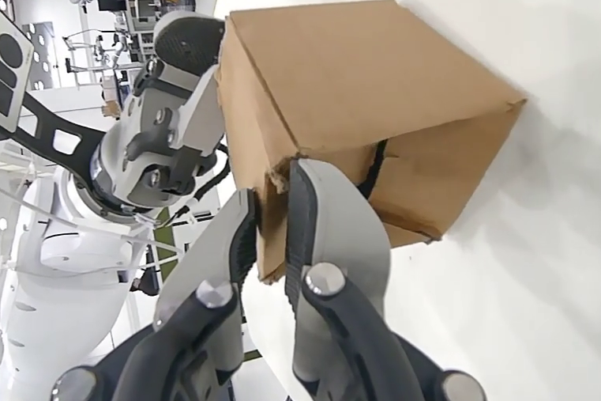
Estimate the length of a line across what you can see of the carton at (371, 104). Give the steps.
Real span ≈ 10.6 cm
Opposite edges: (347, 2), (405, 244)
Apparent span = √((405 − 347)² + (244 − 2)²) = 249 px
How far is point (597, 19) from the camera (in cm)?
9.2
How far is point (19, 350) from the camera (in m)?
0.313
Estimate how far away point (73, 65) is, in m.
5.014
